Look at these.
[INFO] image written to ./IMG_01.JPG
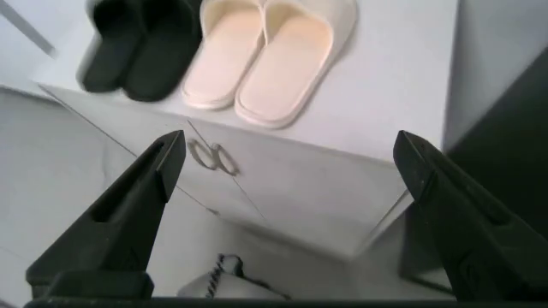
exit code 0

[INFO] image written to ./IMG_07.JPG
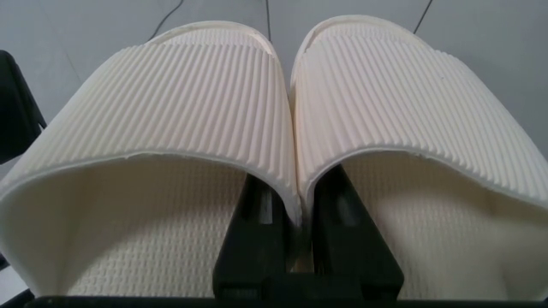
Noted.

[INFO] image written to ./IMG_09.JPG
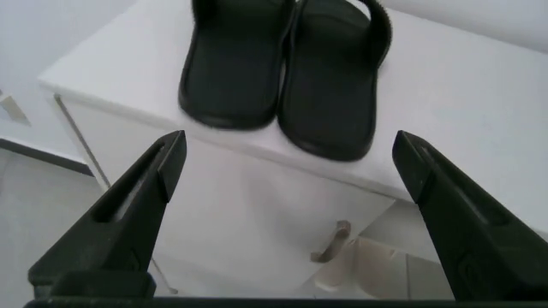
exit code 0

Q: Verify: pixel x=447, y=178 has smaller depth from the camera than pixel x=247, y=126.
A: Yes
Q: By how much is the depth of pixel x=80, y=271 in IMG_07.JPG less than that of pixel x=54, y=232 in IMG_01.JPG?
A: 98.7 centimetres
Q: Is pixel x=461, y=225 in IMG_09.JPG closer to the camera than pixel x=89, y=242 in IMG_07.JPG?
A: Yes
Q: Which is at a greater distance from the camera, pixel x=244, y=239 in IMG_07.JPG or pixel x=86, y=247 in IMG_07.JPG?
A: Pixel x=86, y=247 in IMG_07.JPG
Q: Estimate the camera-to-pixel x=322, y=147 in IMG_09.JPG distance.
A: Approx. 20.5 centimetres
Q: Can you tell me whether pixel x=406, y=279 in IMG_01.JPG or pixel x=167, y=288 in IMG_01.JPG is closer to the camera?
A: Pixel x=406, y=279 in IMG_01.JPG
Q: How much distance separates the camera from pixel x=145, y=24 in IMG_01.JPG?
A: Approx. 43.2 centimetres
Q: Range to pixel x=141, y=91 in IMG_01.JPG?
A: Approx. 39.6 centimetres
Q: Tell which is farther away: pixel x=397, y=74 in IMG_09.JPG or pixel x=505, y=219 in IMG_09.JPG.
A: Pixel x=397, y=74 in IMG_09.JPG
